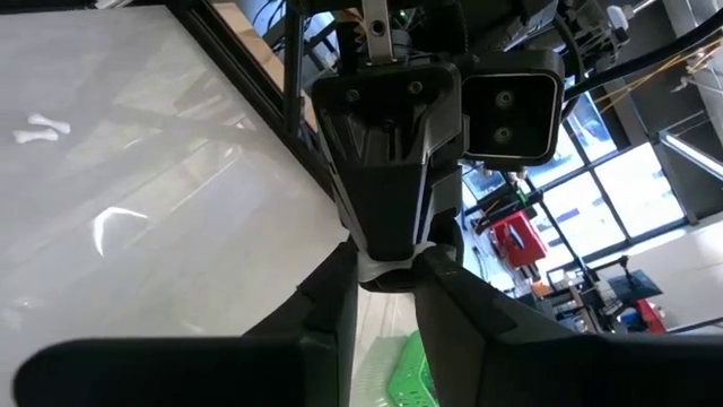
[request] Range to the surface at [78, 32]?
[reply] 13.6 inches
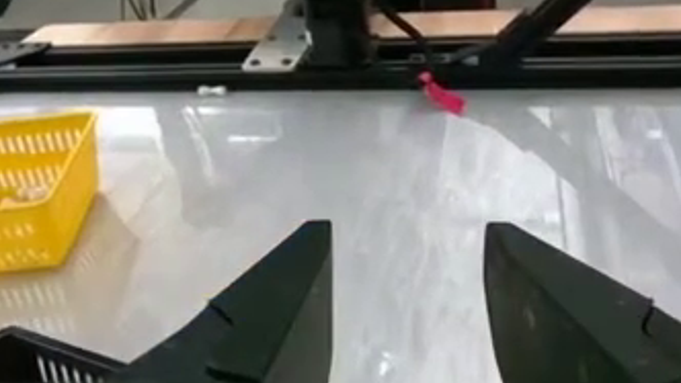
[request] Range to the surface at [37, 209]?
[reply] 15.4 inches
